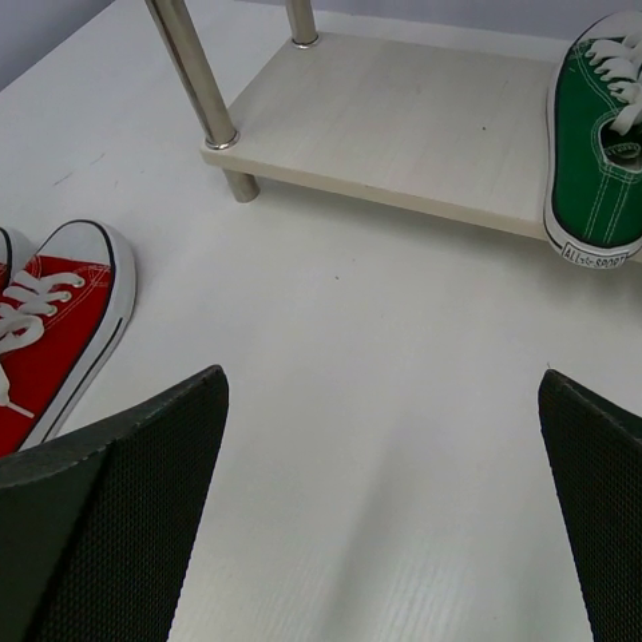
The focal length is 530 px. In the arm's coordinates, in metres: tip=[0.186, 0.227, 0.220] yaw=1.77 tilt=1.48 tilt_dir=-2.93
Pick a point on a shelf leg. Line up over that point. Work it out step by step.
Shelf leg: at (209, 106)
Spot straight below the gripper: (428, 541)
Offset right in the picture ≈ -0.156 m
Offset up in the picture ≈ 0.303 m
Picture right, in the arm's axes = (cos(yaw), sin(yaw)) = (cos(1.77), sin(1.77)) = (-0.198, 0.980)
Picture up, in the arm's axes = (-sin(yaw), cos(yaw)) = (-0.980, -0.198)
Move = offset right × picture right + offset up × picture up = -0.156 × (-0.198, 0.980) + 0.303 × (-0.980, -0.198) = (-0.266, -0.213) m
Goal = tip + move = (0.186, 0.227) + (-0.266, -0.213) = (-0.080, 0.014) m
Length of the move = √((-0.266)² + (-0.213)²) = 0.341 m
Lined up before the move (within 0.02 m)? 0.341 ≥ 0.02, so no
